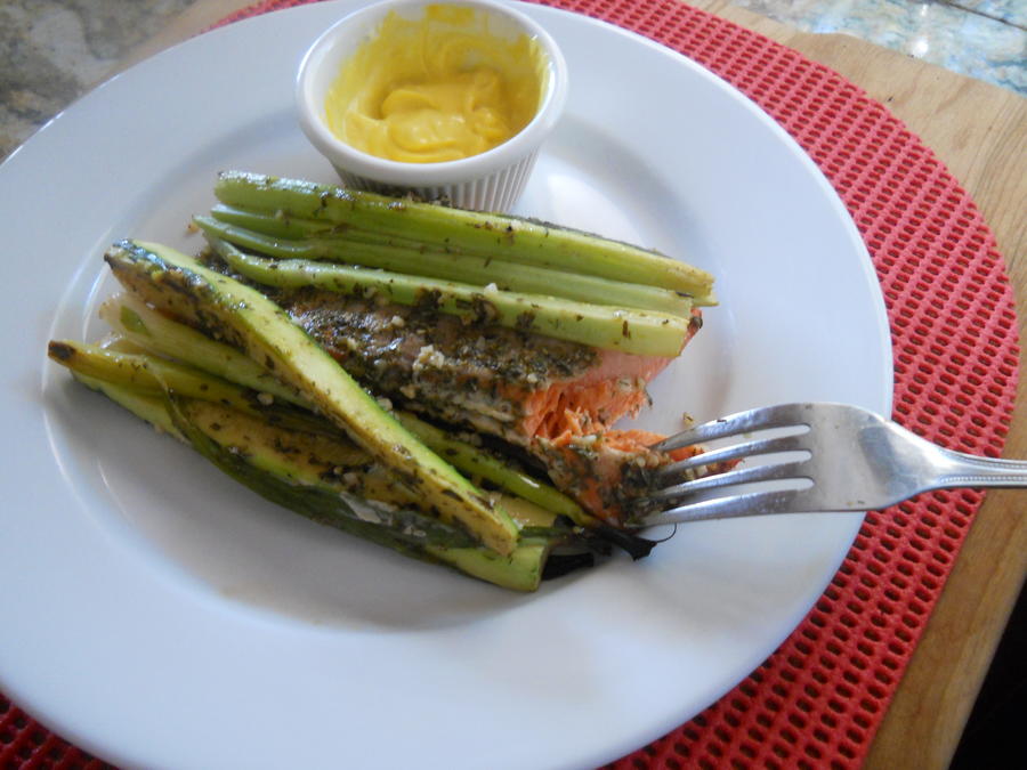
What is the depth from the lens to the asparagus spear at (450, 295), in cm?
29.7
